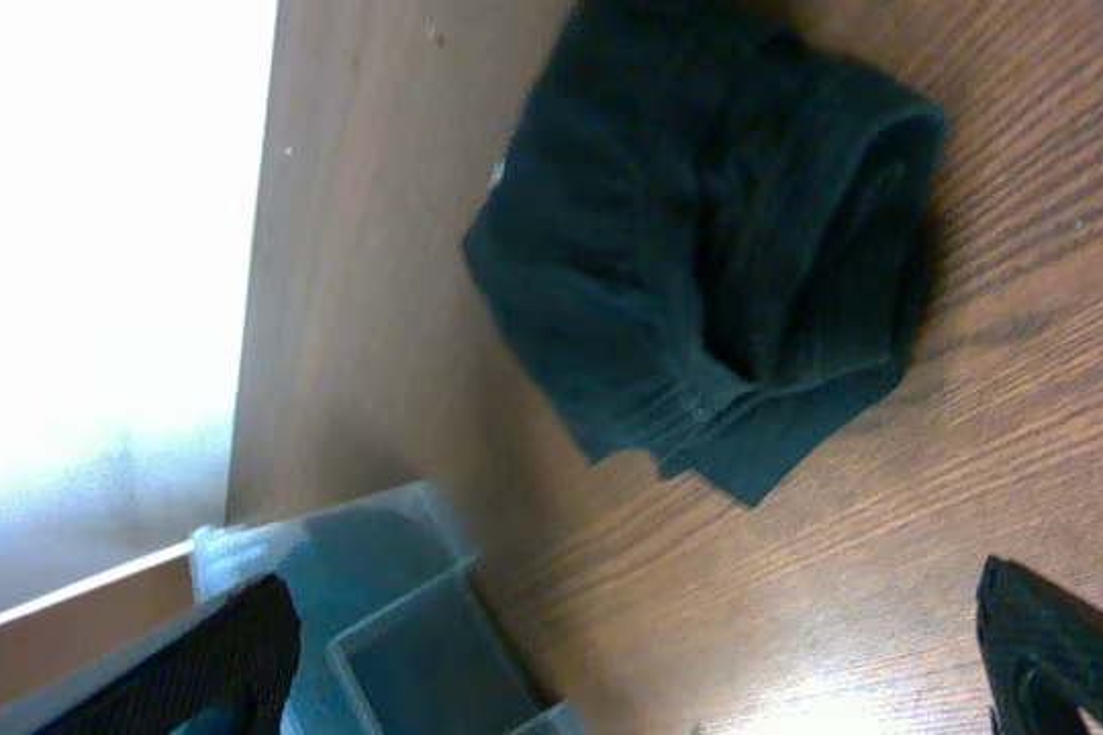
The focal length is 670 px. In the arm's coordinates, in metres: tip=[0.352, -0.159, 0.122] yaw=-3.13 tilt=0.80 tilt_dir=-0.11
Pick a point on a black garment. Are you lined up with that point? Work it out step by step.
Black garment: at (695, 262)
Going straight down, the gripper lands at: (950, 385)
Error right in the image ≈ -0.063 m
Error up in the image ≈ 0.029 m
Image right, in the arm's axes = (cos(yaw), sin(yaw)) = (cos(-3.13), sin(-3.13)) = (-1.000, -0.012)
Image up, in the arm's axes = (-sin(yaw), cos(yaw)) = (0.012, -1.000)
Move = error right * image right + error up * image up = -0.063 * (-1.000, -0.012) + 0.029 * (0.012, -1.000) = (0.063, -0.028) m
Target = tip + move = (0.352, -0.159) + (0.063, -0.028) = (0.415, -0.187) m
Length of the move = sqrt(0.063^2 + (-0.028)^2) = 0.069 m
Lined up (within 0.02 m)? 0.069 >= 0.02, so no
